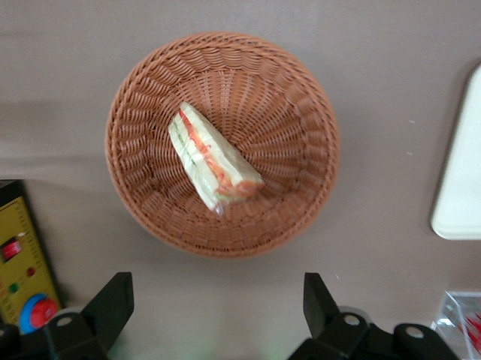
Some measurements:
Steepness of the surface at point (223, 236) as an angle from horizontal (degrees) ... 61 degrees
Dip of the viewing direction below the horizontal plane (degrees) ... 68 degrees
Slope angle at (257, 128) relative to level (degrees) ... 4 degrees
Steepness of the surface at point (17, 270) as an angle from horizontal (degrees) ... 89 degrees
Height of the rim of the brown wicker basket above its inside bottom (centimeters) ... 4.4 cm
